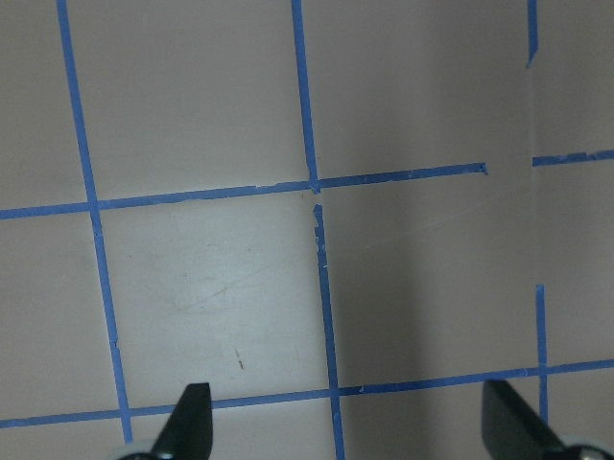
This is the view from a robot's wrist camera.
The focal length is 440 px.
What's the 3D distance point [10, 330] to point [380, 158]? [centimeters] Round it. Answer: ~45 centimeters
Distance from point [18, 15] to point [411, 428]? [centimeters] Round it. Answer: ~61 centimeters
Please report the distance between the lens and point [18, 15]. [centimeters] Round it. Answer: ~45 centimeters
